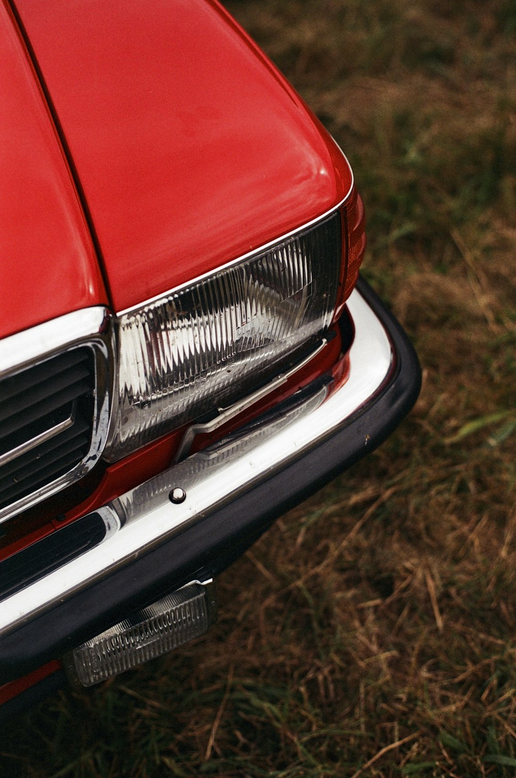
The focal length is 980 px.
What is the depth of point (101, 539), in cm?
97.7
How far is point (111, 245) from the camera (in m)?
0.91
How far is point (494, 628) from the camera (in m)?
1.36
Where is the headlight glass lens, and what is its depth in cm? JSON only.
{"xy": [223, 333], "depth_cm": 97.5}
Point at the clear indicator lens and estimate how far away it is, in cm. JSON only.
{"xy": [144, 634], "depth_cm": 106.5}
